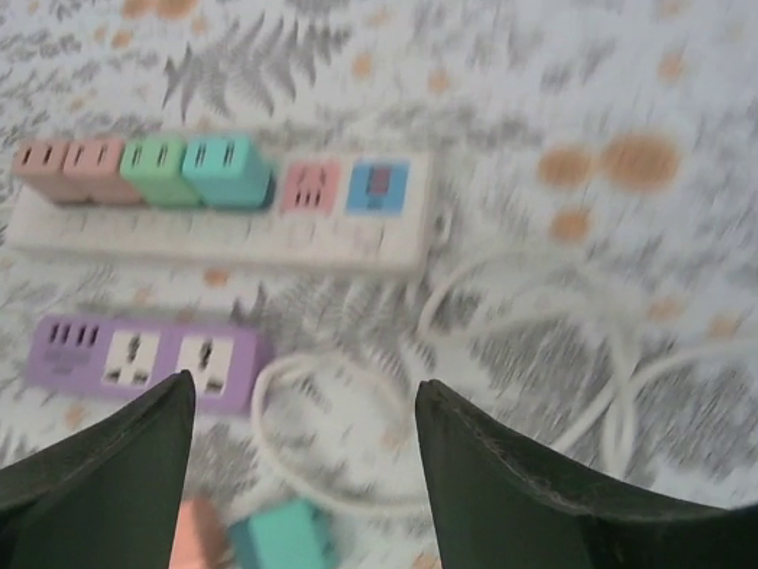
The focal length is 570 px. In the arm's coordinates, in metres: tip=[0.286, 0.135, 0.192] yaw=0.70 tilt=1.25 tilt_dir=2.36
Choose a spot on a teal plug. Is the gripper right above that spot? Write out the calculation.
Teal plug: at (226, 171)
Where the gripper would land: (401, 469)
Offset right in the picture ≈ -0.078 m
Offset up in the picture ≈ 0.154 m
Picture right, in the arm's axes = (cos(yaw), sin(yaw)) = (cos(0.70), sin(0.70)) = (0.765, 0.644)
Picture up, in the arm's axes = (-sin(yaw), cos(yaw)) = (-0.644, 0.765)
Move = offset right × picture right + offset up × picture up = -0.078 × (0.765, 0.644) + 0.154 × (-0.644, 0.765) = (-0.159, 0.068) m
Goal = tip + move = (0.286, 0.135) + (-0.159, 0.068) = (0.127, 0.203) m
Distance to move = √((-0.159)² + 0.068²) = 0.173 m
Lined up (within 0.02 m)? 0.173 ≥ 0.02, so no
